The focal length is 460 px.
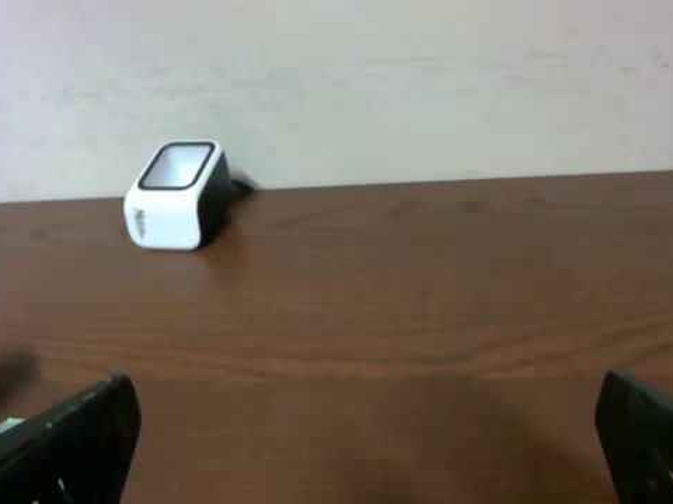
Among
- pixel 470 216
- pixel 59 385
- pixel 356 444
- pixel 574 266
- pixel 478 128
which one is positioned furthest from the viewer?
pixel 478 128

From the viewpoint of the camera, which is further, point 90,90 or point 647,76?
point 90,90

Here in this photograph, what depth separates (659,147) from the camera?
0.539m

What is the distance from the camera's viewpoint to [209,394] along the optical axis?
32.2 cm

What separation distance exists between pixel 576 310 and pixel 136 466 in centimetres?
32.9

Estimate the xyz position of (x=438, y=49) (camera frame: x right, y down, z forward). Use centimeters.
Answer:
(11.7, -23.2, 51.2)

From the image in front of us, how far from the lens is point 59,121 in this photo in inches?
24.16

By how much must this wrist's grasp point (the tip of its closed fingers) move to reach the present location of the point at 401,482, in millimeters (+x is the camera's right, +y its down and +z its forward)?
(31, 93, 155)

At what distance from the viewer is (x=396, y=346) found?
1.114ft

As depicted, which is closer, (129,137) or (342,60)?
(342,60)

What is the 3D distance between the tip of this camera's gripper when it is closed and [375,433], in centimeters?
19.9

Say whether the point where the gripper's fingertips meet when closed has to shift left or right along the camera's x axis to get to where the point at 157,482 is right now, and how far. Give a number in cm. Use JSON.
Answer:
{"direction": "left", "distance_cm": 10.8}

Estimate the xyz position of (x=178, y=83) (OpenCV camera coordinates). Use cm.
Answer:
(-19.3, -20.8, 56.7)

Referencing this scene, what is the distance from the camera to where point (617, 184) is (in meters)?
0.525

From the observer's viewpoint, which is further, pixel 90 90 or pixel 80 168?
pixel 80 168

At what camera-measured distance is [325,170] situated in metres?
0.604

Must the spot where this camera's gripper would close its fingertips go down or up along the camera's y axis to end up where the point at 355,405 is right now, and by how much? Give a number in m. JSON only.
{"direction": "down", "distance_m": 0.066}

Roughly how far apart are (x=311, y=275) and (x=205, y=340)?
0.114 m

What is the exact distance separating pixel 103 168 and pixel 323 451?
1.771 ft

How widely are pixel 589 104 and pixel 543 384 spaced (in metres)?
0.387

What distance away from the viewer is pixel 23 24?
21.84 inches

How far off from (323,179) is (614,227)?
350 mm

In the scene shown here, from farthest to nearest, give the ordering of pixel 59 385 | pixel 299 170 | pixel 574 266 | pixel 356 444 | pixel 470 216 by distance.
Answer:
pixel 299 170 > pixel 470 216 > pixel 574 266 > pixel 59 385 > pixel 356 444

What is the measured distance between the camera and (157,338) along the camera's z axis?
1.245 ft

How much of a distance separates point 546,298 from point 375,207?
9.15 inches

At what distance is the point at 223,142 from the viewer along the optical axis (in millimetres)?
600

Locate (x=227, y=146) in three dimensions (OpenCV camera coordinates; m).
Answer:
(-0.141, -0.139, 0.603)
